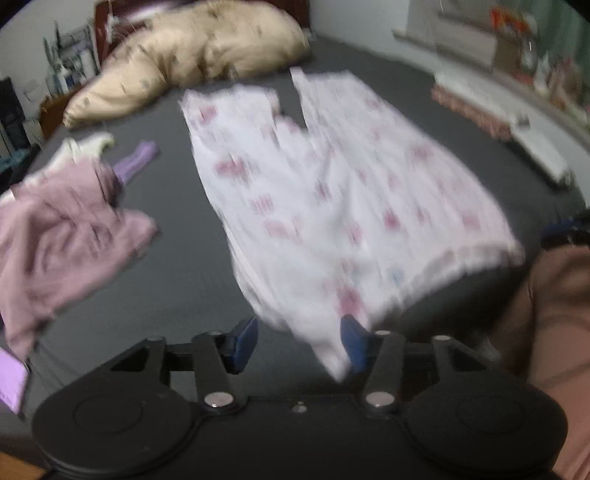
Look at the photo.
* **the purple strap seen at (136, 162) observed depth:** 42.2 centimeters
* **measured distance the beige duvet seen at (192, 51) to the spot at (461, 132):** 77.2 centimeters
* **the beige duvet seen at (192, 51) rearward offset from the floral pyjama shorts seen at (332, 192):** 22.5 centimeters
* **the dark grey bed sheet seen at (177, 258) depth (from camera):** 30.4 centimeters
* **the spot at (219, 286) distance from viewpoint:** 28.3 centimeters
